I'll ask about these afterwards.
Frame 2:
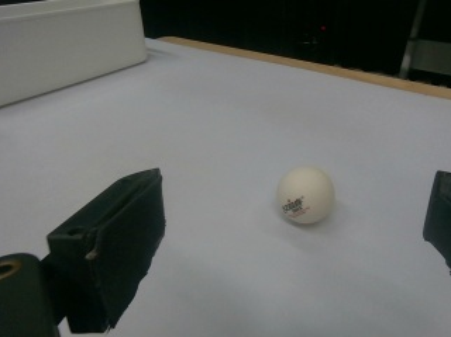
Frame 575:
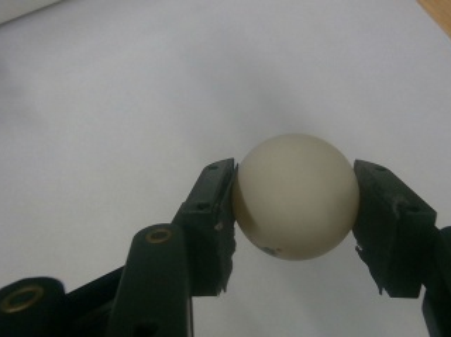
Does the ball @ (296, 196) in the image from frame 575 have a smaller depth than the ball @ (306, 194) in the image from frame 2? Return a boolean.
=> true
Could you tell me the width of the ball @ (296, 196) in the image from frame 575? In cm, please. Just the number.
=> 3.6
